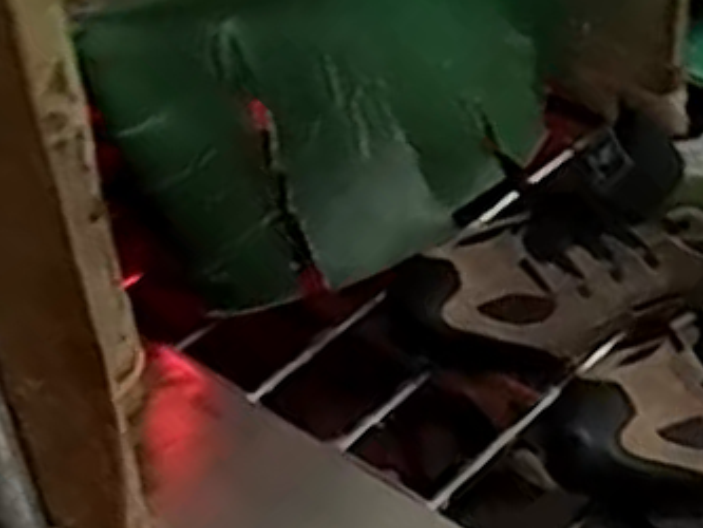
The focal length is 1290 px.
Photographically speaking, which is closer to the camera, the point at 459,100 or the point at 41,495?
the point at 41,495

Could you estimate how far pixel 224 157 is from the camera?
74.7 cm

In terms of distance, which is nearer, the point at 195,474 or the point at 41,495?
the point at 41,495

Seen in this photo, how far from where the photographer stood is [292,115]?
2.487 ft

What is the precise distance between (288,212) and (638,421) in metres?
0.249

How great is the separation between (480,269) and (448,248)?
28mm

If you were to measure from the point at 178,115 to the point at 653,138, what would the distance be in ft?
0.867

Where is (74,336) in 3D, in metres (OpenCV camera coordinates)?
(-0.115, 0.030, 0.567)

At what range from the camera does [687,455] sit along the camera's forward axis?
66.1cm

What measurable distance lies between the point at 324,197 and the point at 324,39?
0.096 meters

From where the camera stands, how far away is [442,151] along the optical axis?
0.826 m

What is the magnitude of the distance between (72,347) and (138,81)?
0.178 m

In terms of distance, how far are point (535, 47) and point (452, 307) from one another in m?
0.233

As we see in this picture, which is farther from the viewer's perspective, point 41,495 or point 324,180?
point 324,180

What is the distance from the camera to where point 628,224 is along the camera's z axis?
739mm

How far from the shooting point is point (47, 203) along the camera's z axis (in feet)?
1.751

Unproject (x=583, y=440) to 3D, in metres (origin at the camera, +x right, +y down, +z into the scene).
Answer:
(0.119, 0.090, 0.656)

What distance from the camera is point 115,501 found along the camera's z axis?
0.636 meters

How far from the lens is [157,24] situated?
68.2cm

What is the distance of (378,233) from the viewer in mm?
791

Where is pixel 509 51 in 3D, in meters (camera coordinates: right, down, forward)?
(0.106, -0.142, 0.859)
